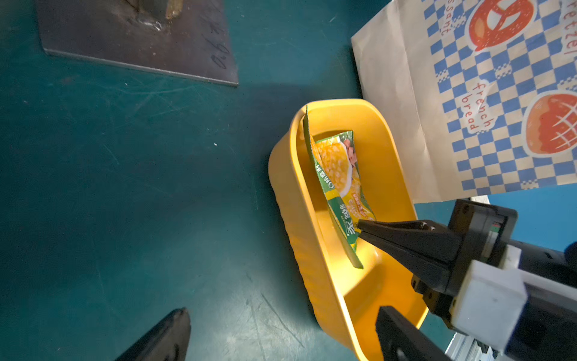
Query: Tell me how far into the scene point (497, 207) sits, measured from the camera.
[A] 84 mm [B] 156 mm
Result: B
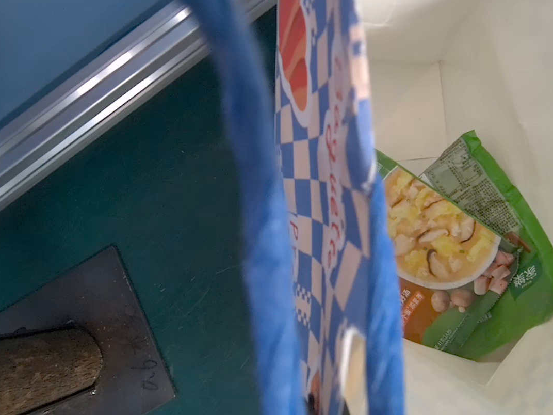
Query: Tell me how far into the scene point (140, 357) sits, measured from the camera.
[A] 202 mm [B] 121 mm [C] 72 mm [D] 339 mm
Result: D
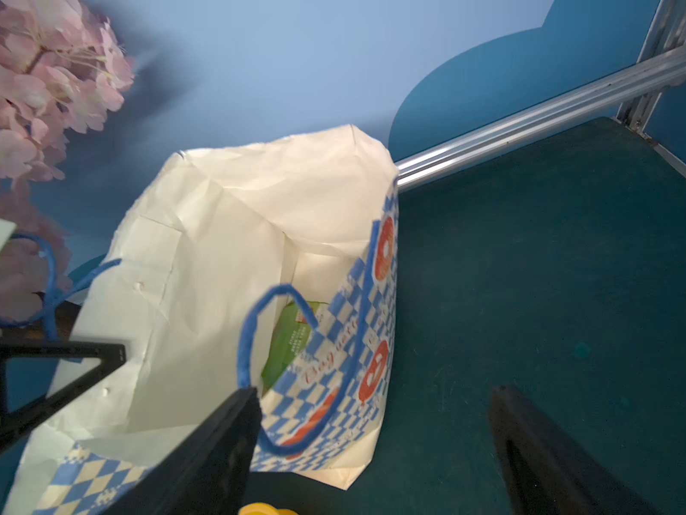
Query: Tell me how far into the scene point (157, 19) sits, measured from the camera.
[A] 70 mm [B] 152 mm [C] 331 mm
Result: C
